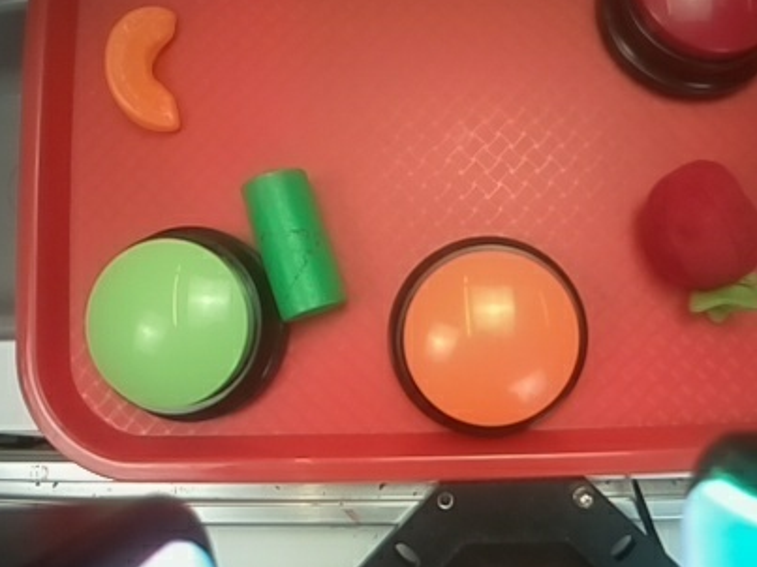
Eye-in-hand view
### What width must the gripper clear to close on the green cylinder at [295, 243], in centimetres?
Approx. 3.0 centimetres.

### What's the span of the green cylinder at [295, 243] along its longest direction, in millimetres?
Approx. 65 millimetres.

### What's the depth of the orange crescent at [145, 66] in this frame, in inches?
Approx. 11.3 inches.

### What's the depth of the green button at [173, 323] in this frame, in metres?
Approx. 0.247 metres.

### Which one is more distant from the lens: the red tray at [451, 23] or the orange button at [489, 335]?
The red tray.

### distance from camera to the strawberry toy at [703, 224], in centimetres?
Approx. 26.4 centimetres.

